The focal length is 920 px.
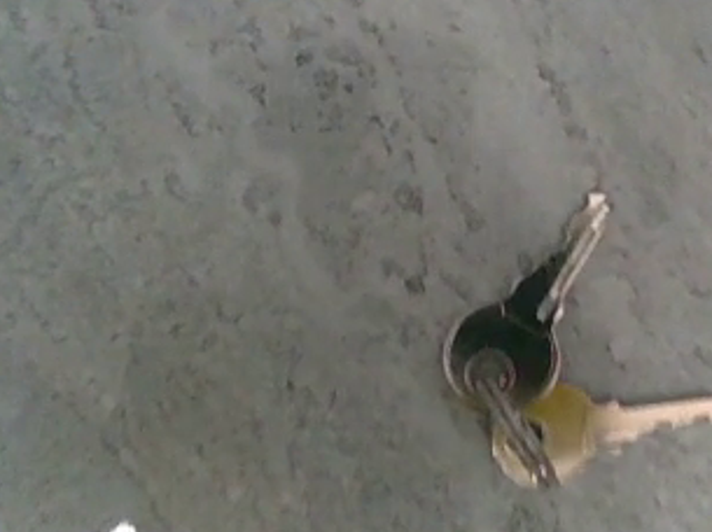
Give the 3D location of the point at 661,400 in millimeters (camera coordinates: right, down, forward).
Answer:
(39, 17, 114)

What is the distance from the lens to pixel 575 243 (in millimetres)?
111

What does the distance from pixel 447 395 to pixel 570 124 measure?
0.037 m

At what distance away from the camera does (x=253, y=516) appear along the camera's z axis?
0.116m

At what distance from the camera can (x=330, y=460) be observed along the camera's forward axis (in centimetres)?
11.5

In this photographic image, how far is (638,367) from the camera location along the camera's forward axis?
11.4cm

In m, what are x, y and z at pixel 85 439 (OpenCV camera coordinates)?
(-0.033, 0.021, 0.114)

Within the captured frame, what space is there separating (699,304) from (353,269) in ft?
0.144

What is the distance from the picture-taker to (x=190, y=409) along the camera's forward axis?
114 mm

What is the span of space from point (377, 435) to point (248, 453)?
16mm

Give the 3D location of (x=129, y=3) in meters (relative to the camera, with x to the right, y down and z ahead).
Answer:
(-0.025, -0.029, 0.107)

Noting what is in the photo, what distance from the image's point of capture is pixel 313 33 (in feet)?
0.354

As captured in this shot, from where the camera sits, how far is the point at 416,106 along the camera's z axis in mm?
109

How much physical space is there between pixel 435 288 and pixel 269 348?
0.071ft

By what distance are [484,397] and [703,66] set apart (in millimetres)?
48

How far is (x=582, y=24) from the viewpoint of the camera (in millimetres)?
108

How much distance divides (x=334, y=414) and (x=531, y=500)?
0.092ft

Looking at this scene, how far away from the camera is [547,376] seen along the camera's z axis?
4.43 inches
